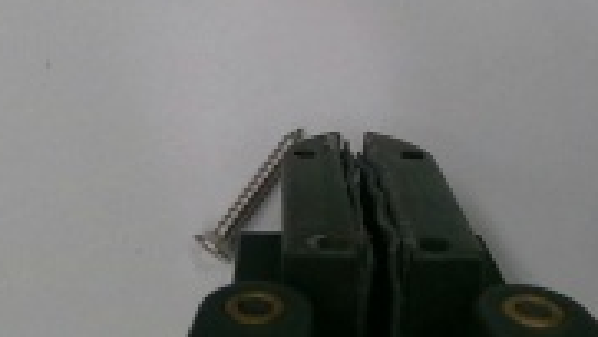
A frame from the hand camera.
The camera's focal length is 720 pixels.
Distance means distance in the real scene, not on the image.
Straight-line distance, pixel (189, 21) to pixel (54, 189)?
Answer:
3.6 centimeters.
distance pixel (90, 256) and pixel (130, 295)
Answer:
0.9 centimeters.
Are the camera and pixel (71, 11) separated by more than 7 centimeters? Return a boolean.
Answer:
True
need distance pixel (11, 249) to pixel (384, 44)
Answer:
6.9 centimeters.
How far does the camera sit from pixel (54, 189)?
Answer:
11.6 centimeters.
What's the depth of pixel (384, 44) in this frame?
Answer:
11.9 centimeters.
